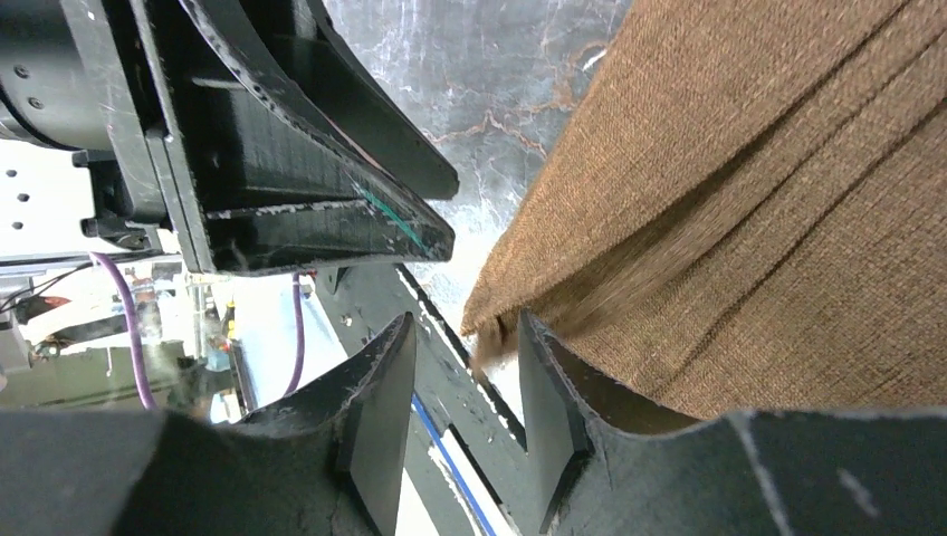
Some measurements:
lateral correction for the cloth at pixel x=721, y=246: Right
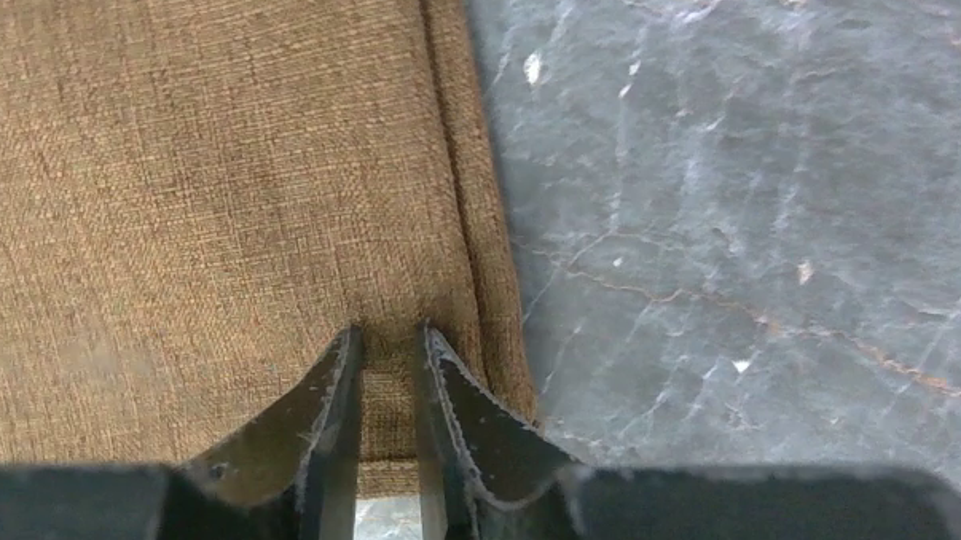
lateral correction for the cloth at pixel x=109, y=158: Left
